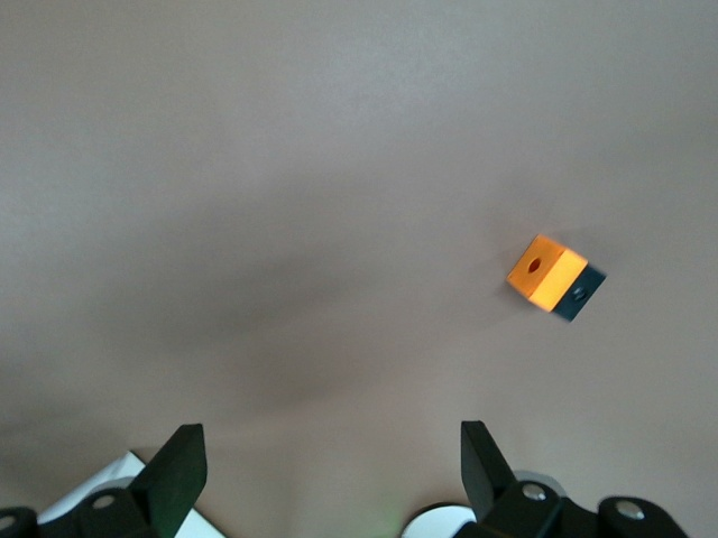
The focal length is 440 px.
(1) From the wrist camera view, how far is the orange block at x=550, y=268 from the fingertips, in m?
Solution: 0.415 meters
